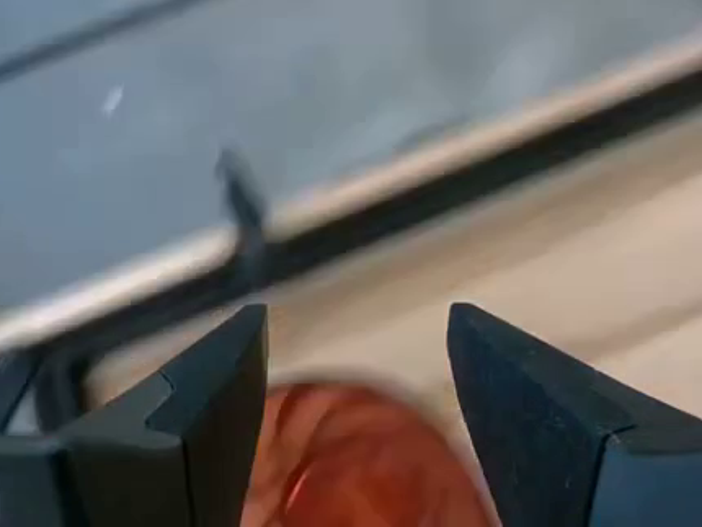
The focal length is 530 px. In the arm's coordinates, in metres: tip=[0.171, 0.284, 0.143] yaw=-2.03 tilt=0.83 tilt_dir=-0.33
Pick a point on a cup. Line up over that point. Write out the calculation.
Cup: at (343, 465)
Going straight down, the gripper lands at: (387, 426)
Gap right in the picture ≈ -0.021 m
Gap up in the picture ≈ -0.017 m
Picture right, in the arm's axes = (cos(yaw), sin(yaw)) = (cos(-2.03), sin(-2.03)) = (-0.443, -0.896)
Picture up, in the arm's axes = (-sin(yaw), cos(yaw)) = (0.896, -0.443)
Move = gap right × picture right + gap up × picture up = -0.021 × (-0.443, -0.896) + (-0.017) × (0.896, -0.443) = (-0.006, 0.026) m
Target = tip + move = (0.171, 0.284) + (-0.006, 0.026) = (0.165, 0.310) m
Distance to move = √((-0.006)² + 0.026²) = 0.027 m
Already lined up (within 0.02 m)? 0.027 ≥ 0.02, so no
